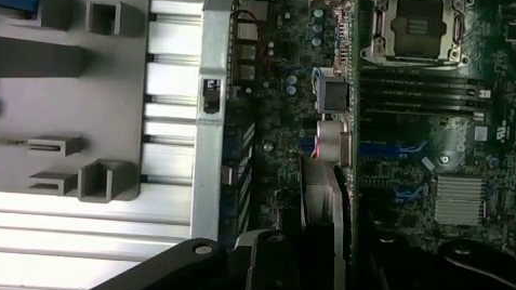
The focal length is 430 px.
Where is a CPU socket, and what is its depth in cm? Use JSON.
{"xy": [419, 22], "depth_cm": 39.1}
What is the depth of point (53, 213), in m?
0.421
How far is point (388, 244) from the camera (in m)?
0.109
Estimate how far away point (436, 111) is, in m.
0.394
